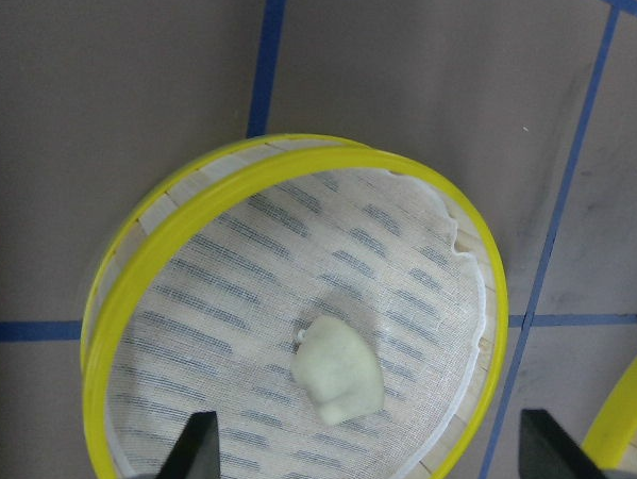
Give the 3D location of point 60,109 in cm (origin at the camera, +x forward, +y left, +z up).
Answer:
(22.4, 11.6, 5.9)

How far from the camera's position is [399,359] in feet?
0.981

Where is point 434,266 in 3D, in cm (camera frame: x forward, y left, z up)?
(29.6, -7.0, -1.6)

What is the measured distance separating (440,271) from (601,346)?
0.221 metres

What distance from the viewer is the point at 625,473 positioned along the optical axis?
106 millimetres

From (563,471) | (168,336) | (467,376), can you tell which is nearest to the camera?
(563,471)

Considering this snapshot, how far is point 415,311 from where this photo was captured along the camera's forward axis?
11.68 inches

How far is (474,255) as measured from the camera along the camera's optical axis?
11.63 inches

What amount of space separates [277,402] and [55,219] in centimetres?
14.9

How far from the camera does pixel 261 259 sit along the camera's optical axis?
0.256 metres

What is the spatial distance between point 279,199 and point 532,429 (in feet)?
0.535

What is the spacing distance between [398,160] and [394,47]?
0.228ft

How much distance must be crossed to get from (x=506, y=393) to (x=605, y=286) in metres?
0.119

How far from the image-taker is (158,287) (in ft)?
0.800

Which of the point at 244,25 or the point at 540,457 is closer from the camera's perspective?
the point at 540,457

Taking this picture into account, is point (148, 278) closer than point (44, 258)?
Yes

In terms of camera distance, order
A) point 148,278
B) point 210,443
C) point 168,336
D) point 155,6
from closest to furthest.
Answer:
point 210,443 → point 148,278 → point 155,6 → point 168,336

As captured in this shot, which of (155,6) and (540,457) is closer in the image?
(540,457)

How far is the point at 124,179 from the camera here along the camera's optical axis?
24.0 cm

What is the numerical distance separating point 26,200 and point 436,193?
207 millimetres

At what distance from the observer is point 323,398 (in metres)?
0.276

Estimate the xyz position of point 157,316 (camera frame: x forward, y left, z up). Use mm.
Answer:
(245, 80, -38)

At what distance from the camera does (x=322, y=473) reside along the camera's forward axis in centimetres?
29.9
